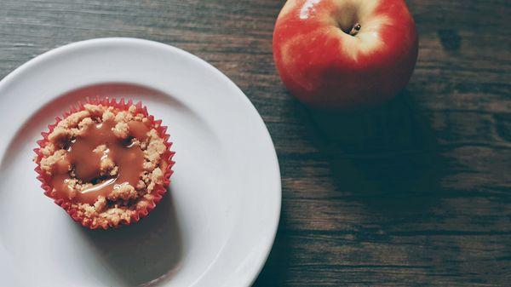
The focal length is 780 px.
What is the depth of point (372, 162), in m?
0.455
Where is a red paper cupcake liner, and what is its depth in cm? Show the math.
Location: (157, 188)
Opposite edges: (41, 185), (170, 144)
Apparent size = √((170 − 41)² + (185 − 144)²) = 135 px
True size ≈ 6.9 cm
Distance = focal length × true size ÷ apparent size = 780 × 6.9 ÷ 135 = 39.9 cm
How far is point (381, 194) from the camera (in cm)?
45.1
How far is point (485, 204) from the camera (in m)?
0.456
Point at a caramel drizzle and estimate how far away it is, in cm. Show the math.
Location: (93, 161)
Opposite edges: (55, 189), (148, 130)
Apparent size = √((148 − 55)² + (189 − 130)²) = 110 px
True size ≈ 5.6 cm
Distance = focal length × true size ÷ apparent size = 780 × 5.6 ÷ 110 = 39.7 cm
